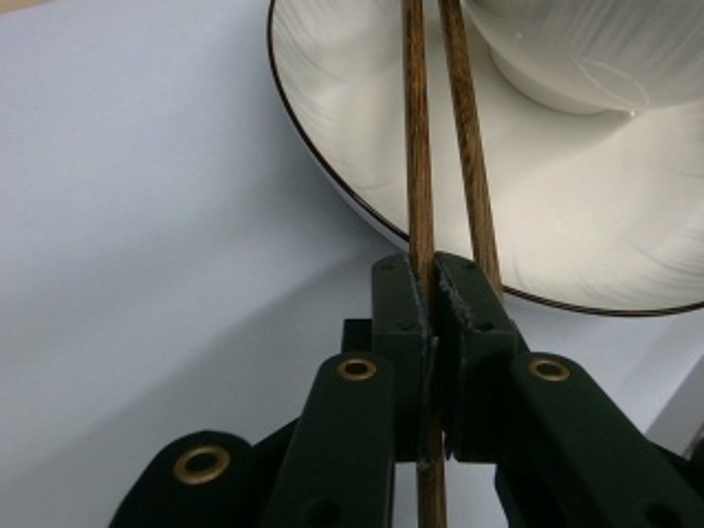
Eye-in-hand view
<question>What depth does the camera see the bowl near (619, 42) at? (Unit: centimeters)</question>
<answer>From the viewpoint of this photo, the bowl near (619, 42) is 11.9cm away.</answer>
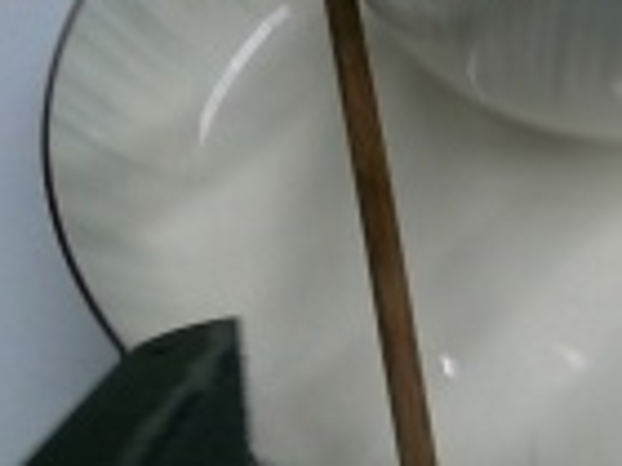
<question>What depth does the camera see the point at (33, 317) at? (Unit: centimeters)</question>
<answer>From the viewpoint of this photo, the point at (33, 317) is 19.8cm away.</answer>
